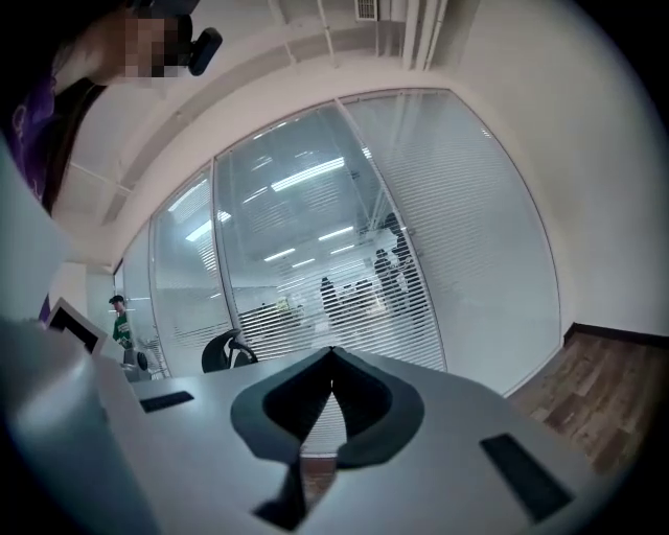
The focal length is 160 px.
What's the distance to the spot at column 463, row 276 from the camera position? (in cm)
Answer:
Roughly 67.4 cm
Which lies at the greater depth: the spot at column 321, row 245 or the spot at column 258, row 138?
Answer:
The spot at column 258, row 138
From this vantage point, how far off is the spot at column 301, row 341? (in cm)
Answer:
Roughly 79.5 cm
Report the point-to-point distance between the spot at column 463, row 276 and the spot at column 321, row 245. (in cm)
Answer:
Roughly 75.8 cm
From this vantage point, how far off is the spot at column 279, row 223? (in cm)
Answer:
Roughly 87.5 cm
